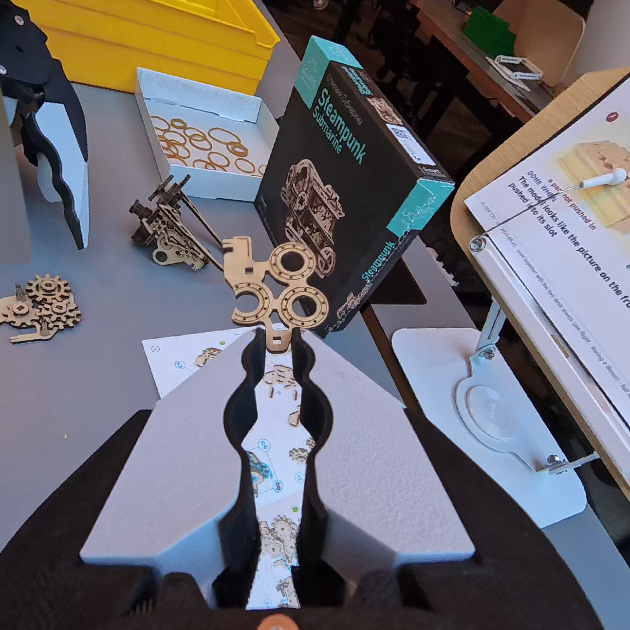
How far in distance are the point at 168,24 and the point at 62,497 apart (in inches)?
21.86

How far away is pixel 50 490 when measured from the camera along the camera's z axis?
209 millimetres

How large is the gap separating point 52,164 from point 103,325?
124 millimetres

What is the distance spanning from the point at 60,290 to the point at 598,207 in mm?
394

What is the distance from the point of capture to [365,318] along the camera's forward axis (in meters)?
0.445

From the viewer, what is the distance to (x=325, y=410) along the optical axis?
94mm

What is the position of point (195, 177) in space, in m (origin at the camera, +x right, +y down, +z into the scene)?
(-0.130, -0.138, 0.428)

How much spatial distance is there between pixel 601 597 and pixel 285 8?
4.583 metres

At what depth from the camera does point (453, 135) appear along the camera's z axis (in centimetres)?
344.2

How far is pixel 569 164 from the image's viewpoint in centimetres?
32.2

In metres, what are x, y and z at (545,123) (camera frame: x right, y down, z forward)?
(0.174, -0.141, 0.345)

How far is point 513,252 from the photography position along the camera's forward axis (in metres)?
0.322

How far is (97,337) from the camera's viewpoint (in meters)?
0.286

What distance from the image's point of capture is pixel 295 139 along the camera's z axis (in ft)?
1.309

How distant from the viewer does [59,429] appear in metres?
0.233

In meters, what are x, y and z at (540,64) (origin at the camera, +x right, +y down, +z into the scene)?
(0.955, -1.052, 1.974)
